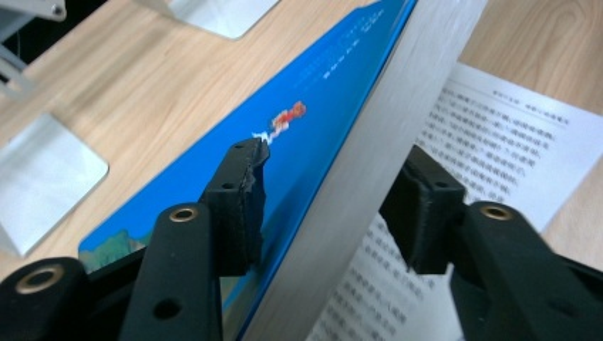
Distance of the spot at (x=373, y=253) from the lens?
0.162 metres
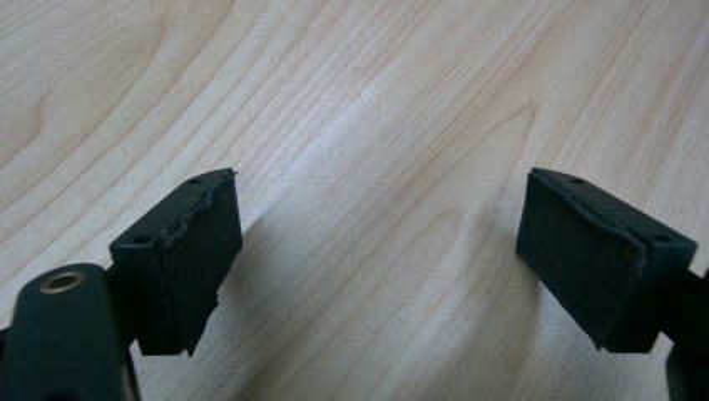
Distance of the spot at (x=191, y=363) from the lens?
0.089 metres
